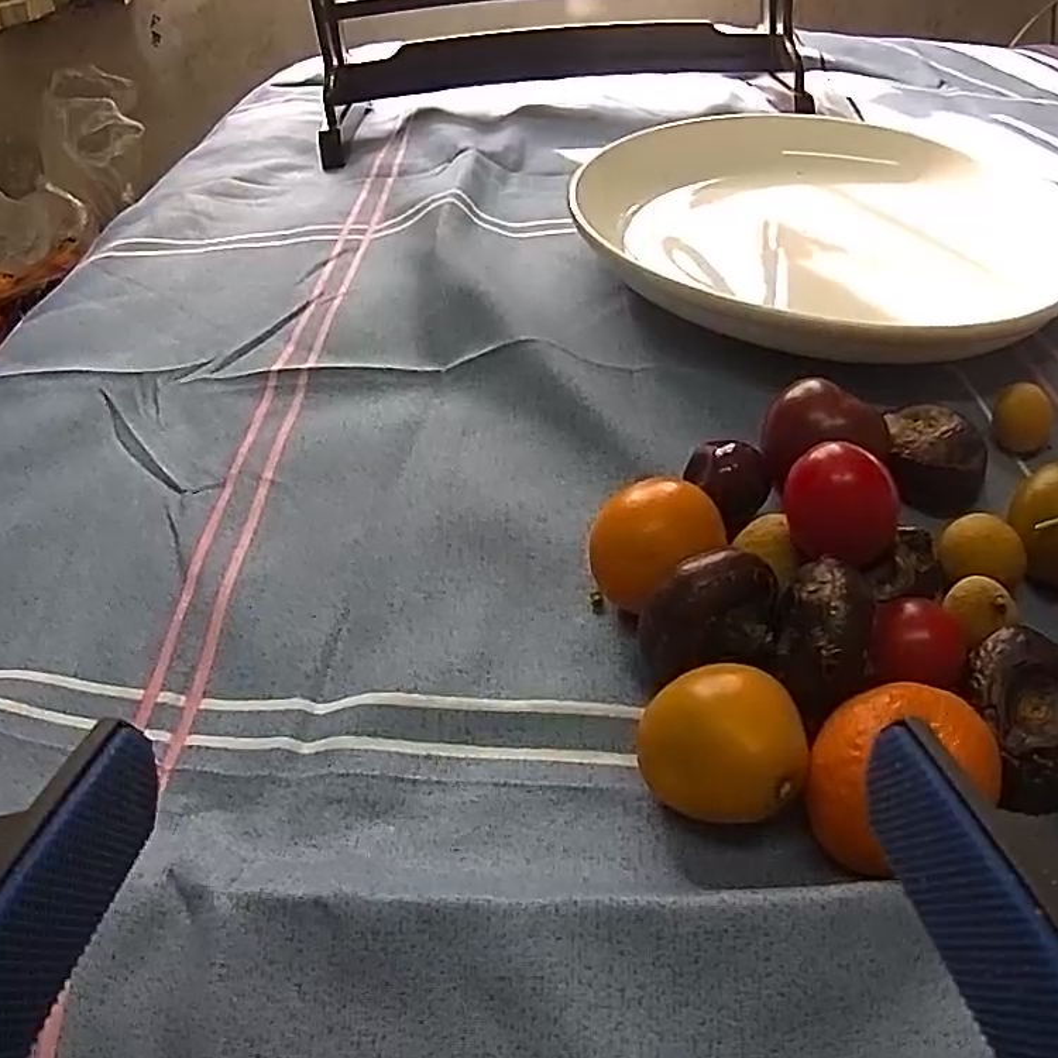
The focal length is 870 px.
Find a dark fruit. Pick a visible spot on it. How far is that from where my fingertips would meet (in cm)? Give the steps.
Where the fingertips would meet: pixel (508, 712), depth ≈ 13.1 cm
Dark fruit: pixel (718, 601), depth ≈ 20.5 cm
Forward = object depth - fingertip depth = 20.5 - 13.1 = 7.4 cm
Right of the fingertips ≈ 5.1 cm
Down from the fingertips ≈ -0.7 cm
Distance = √(forward² + right² + down²) = √(7.4² + 5.1² + (-0.7)²) = 9.0 cm
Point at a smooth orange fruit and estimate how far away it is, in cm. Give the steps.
Location: (648, 524)
Edge pixels: (592, 577), (705, 492)
Size in the image = √((705 - 592)² + (577 - 492)²) = 141 px
Physical size ≈ 3.8 cm
Depth = focal length · physical size / size in the image = 870 · 3.8 / 141 = 23.4 cm
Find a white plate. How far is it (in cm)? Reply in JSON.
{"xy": [789, 232], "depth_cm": 40.9}
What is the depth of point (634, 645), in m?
0.24
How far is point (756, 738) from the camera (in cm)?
17.4
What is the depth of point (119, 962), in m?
0.16
